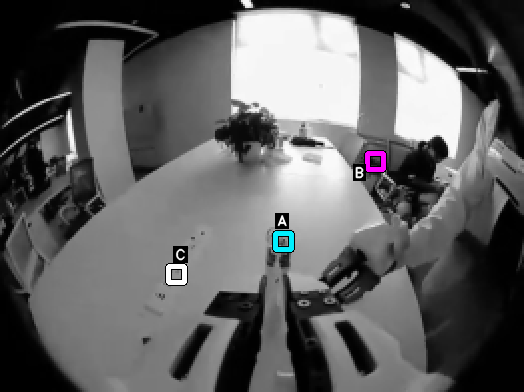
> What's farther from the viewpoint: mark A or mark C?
Mark C
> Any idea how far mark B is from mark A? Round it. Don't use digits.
Two hundred thirty-seven centimetres
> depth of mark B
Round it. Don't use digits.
One hundred ninety-nine centimetres
